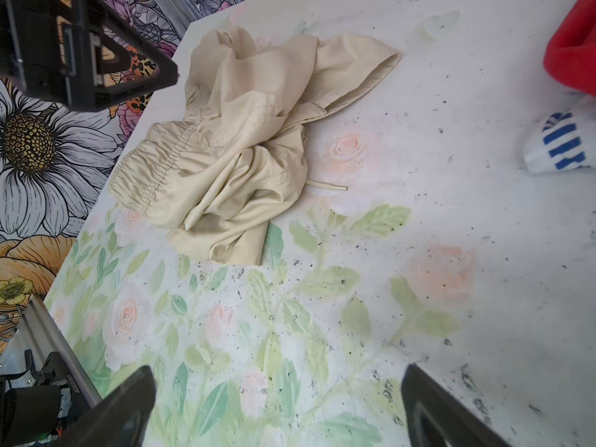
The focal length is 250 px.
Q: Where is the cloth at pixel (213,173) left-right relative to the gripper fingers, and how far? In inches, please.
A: left: 2.3 in
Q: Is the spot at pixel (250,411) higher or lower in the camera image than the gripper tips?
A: lower
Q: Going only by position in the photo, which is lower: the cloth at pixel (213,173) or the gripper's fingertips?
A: the gripper's fingertips
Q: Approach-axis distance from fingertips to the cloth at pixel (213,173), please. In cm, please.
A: roughly 17.7 cm
